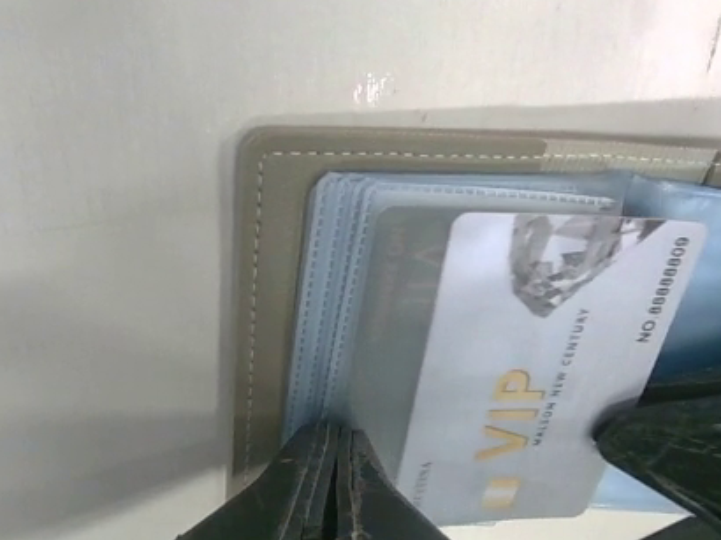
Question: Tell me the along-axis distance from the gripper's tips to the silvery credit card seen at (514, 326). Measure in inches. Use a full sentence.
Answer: The approach-axis offset between the TCP and the silvery credit card seen at (514, 326) is 0.5 in.

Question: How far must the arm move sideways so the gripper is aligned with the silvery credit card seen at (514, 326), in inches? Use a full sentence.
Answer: Seen from the wrist camera, the silvery credit card seen at (514, 326) is offset from the fingertips by 1.4 in to the right.

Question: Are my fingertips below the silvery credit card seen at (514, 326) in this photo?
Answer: Yes.

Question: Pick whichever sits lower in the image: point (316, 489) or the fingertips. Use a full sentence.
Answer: In the image, point (316, 489) appears lower than the fingertips.

